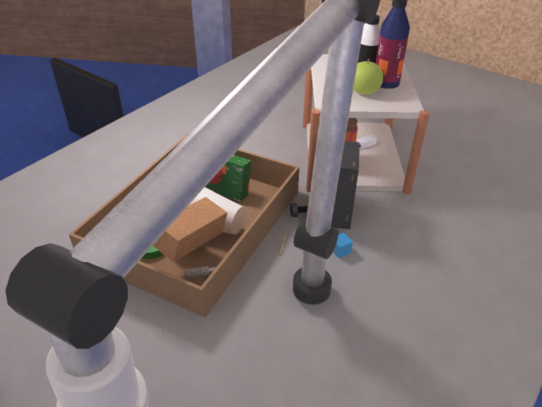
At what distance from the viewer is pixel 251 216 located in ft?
3.653

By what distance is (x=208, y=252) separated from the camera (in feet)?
3.377

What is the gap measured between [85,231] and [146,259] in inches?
5.12

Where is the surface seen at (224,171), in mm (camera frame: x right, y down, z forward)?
(-102, -70, 1125)

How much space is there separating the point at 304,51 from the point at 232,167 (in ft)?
1.934

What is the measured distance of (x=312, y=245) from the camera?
0.845 m

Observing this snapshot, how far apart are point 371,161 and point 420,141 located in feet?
0.608

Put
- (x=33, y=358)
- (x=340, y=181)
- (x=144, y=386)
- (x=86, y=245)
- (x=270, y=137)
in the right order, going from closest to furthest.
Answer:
(x=86, y=245)
(x=144, y=386)
(x=33, y=358)
(x=340, y=181)
(x=270, y=137)

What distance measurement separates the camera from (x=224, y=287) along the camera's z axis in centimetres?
94.9

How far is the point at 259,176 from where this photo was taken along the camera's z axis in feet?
3.938

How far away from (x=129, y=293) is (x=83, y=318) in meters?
0.640

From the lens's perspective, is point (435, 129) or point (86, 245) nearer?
point (86, 245)

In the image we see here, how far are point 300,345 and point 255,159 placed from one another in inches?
18.51

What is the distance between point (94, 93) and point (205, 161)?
224.9 cm

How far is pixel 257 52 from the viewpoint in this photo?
178.0 centimetres

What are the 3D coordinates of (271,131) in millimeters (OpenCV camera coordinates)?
(1, -196, 1385)

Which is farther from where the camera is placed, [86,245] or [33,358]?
[33,358]

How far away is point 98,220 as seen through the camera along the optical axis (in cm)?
102.1

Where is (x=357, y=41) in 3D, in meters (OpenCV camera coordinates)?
(0.114, -0.213, 0.667)

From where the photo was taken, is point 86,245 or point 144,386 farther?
point 144,386

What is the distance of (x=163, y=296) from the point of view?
3.061 ft

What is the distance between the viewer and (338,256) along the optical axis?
1021mm

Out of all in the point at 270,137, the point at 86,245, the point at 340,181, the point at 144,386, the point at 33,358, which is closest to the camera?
the point at 86,245
